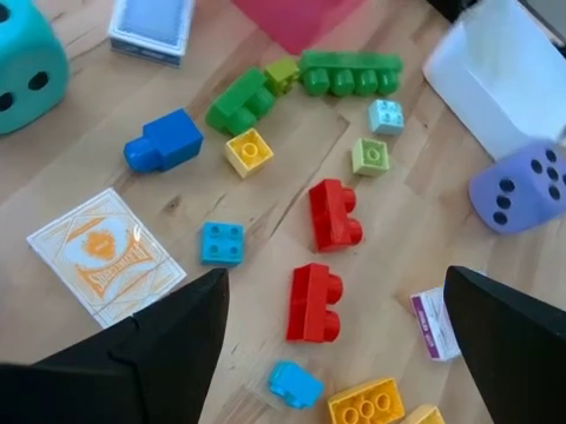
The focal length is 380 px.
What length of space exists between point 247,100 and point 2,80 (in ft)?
0.589

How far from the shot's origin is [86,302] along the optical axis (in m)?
0.269

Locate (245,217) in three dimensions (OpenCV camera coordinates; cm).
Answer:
(-3.3, 0.5, 34.8)

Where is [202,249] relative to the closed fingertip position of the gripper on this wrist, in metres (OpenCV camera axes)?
(-0.080, 0.009, 0.199)

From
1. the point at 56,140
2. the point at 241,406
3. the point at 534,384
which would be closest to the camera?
the point at 534,384

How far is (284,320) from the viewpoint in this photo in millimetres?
329

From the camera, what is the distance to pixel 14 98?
28.0 centimetres

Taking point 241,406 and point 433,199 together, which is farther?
point 433,199

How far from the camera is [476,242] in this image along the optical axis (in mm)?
429

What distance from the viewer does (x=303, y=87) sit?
0.418 meters

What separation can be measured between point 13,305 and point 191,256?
12.4 centimetres

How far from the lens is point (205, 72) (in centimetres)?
38.5

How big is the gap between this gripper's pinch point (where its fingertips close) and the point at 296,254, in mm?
244

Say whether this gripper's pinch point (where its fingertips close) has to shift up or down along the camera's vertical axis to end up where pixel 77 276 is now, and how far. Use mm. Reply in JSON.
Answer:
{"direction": "down", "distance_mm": 25}

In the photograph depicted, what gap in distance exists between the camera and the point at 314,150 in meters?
0.397

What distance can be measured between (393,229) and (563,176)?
0.649 feet

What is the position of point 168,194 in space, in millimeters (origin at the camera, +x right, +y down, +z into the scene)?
(-97, -14, 332)

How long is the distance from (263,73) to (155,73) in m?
0.109

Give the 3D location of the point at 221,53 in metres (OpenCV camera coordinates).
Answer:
(-0.063, -0.163, 0.398)

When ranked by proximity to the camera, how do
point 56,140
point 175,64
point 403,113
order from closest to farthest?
point 56,140 → point 175,64 → point 403,113

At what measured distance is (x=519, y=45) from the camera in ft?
1.611

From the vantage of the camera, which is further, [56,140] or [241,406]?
[56,140]

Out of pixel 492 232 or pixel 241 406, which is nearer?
pixel 241 406

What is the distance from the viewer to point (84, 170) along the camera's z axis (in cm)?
31.6

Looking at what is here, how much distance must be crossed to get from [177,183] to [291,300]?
0.143 m

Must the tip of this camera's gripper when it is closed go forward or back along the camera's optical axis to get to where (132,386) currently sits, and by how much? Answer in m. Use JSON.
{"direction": "back", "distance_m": 0.049}
